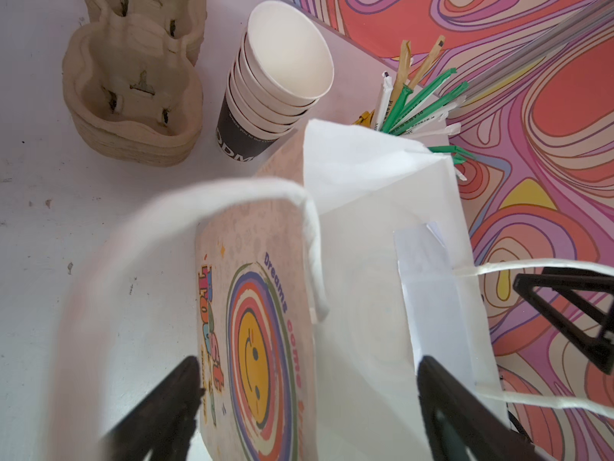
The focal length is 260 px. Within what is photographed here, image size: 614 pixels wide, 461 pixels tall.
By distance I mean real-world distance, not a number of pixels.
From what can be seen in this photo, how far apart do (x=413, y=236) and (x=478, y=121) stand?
0.773 meters

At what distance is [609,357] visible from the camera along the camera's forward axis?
19.3cm

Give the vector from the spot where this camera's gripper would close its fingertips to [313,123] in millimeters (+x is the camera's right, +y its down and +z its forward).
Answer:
(2, -91, 10)

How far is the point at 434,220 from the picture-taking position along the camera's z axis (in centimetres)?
17.3

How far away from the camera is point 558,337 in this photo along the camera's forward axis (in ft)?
1.875

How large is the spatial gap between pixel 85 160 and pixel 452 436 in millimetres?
369

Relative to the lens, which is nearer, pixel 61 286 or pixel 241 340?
pixel 241 340

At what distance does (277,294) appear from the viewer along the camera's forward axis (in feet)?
0.404

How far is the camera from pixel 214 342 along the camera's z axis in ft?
0.739

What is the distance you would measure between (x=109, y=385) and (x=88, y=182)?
19.7 centimetres

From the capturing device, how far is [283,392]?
11.7 centimetres

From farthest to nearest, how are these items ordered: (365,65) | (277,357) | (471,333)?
1. (365,65)
2. (471,333)
3. (277,357)

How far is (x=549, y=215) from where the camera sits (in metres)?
0.598

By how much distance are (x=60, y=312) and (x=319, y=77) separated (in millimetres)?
329

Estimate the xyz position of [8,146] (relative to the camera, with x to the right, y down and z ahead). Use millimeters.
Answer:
(-287, -76, 247)

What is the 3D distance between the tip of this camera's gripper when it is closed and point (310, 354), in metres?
0.006

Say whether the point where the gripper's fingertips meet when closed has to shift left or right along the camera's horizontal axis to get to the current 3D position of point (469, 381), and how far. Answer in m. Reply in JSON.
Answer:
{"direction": "right", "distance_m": 0.097}

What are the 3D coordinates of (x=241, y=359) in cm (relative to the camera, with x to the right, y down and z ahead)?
(-4.3, 7.9, 17.1)

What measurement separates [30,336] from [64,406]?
6.7cm

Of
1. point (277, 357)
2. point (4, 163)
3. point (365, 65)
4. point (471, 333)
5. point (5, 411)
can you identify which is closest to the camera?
point (277, 357)

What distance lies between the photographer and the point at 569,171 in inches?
22.60

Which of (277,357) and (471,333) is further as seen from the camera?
(471,333)

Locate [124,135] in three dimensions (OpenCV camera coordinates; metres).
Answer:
(-0.157, -0.077, 0.221)

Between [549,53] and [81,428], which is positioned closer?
[81,428]

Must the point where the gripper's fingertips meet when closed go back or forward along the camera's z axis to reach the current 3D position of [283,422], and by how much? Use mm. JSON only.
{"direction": "forward", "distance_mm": 20}

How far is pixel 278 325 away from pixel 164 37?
295 millimetres

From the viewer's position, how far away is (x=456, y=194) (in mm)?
160
